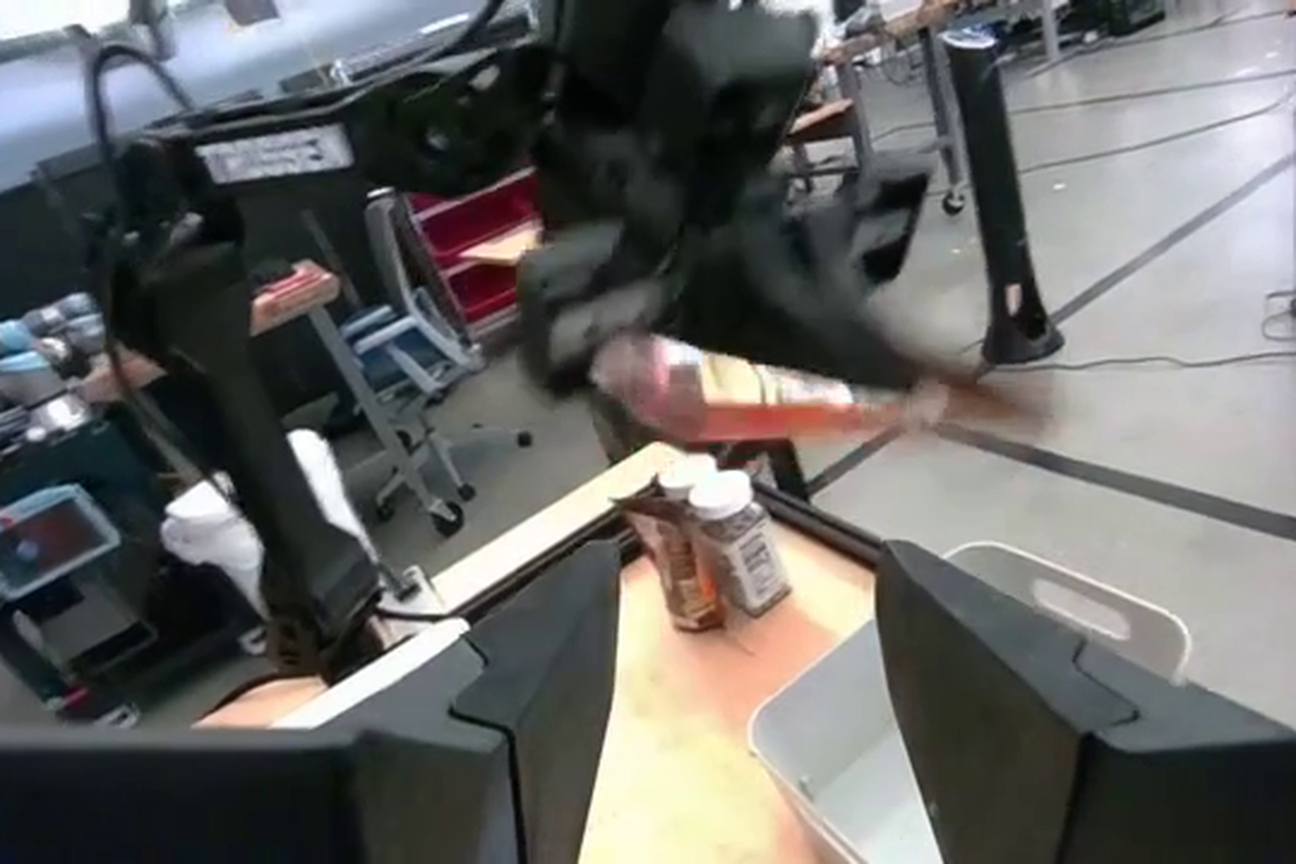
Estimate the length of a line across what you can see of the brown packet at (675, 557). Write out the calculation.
True span ≈ 11.8 cm
Opposite edges: (642, 492), (710, 627)
Span in pixels = √((710 - 642)² + (627 - 492)²) = 151 px
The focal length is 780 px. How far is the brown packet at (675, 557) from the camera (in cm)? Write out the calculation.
Depth = focal length × true span / span in pixels = 780 × 11.8 / 151 = 61.0 cm
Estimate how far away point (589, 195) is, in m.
0.32
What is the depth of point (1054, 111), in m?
4.71
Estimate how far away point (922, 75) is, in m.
4.28
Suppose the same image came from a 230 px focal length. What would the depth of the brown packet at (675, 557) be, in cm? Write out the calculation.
Depth = focal length × true span / span in pixels = 230 × 11.8 / 151 = 18.0 cm
